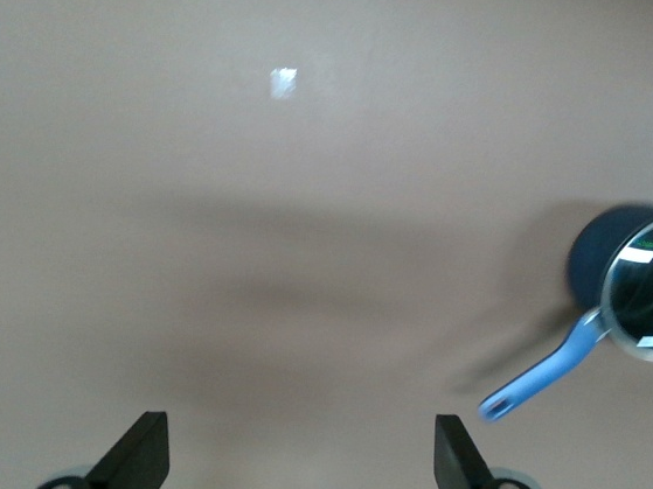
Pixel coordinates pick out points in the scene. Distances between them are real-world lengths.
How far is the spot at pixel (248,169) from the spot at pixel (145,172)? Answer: About 11.9 cm
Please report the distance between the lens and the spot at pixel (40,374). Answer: About 58.4 cm
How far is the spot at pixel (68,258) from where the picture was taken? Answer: About 54.9 cm
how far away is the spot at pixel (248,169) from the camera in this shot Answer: About 52.9 cm
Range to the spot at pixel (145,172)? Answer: About 52.7 cm
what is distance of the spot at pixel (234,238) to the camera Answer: About 54.8 cm
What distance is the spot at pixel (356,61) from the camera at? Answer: About 50.4 cm
